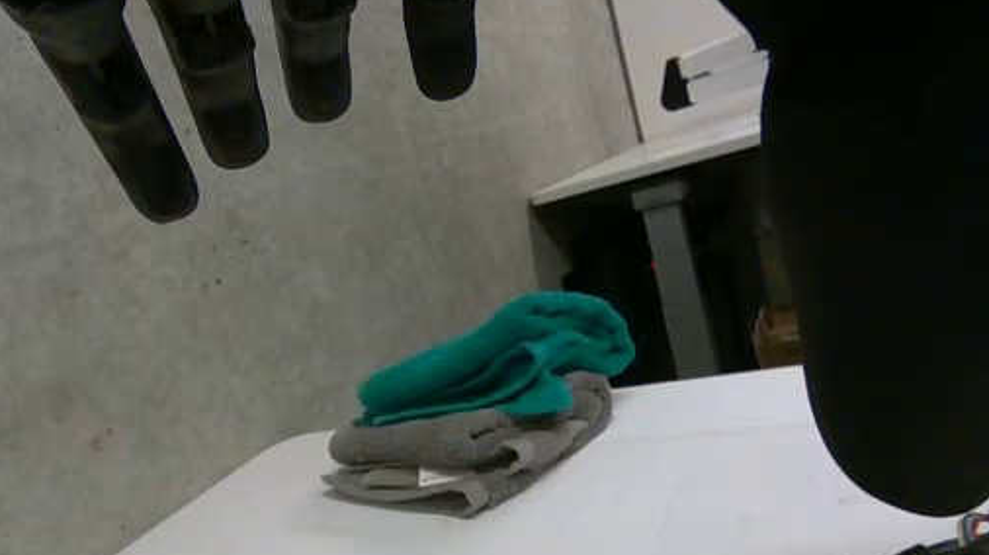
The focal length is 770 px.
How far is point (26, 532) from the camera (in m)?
0.683
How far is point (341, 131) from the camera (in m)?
1.163
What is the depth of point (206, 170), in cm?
92.0
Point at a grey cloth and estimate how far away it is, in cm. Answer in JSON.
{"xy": [509, 450], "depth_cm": 58.4}
